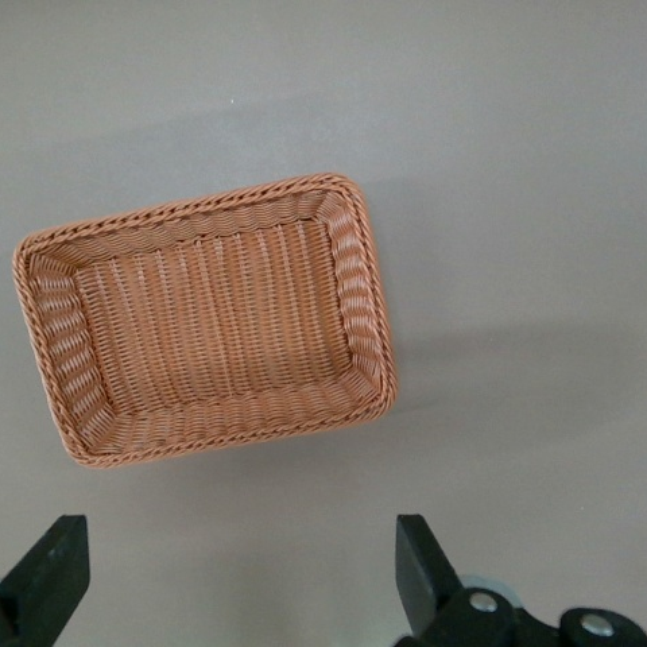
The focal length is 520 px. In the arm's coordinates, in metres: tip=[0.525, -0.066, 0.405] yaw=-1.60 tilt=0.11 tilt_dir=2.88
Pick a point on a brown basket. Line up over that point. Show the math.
Brown basket: pixel (213, 320)
Where the gripper would land: (276, 315)
Error right in the image ≈ -0.067 m
Error up in the image ≈ -0.005 m
Image right, in the arm's axes = (cos(yaw), sin(yaw)) = (cos(-1.60), sin(-1.60)) = (-0.029, -1.000)
Image up, in the arm's axes = (-sin(yaw), cos(yaw)) = (1.000, -0.029)
Move = error right × image right + error up × image up = -0.067 × (-0.029, -1.000) + (-0.005) × (1.000, -0.029) = (-0.003, 0.067) m
Target = tip + move = (0.525, -0.066) + (-0.003, 0.067) = (0.522, 0.001) m
Distance to move = √((-0.003)² + 0.067²) = 0.067 m
Lined up before moving (within 0.02 m)? 0.067 ≥ 0.02, so no
